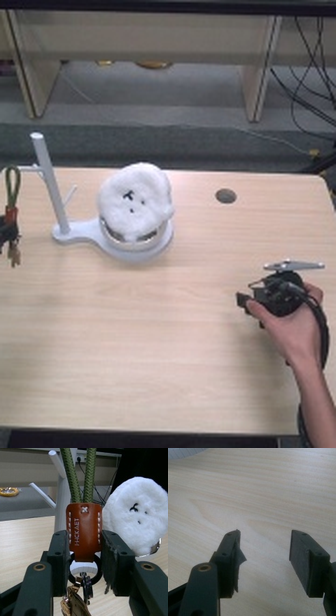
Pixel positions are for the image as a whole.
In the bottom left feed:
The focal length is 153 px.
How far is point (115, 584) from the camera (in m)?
0.07
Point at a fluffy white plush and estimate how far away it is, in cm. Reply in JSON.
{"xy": [136, 514], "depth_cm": 28.7}
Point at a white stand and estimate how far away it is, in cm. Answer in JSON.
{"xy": [61, 500], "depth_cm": 21.0}
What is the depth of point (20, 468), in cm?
143.6
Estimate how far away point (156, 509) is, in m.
0.30
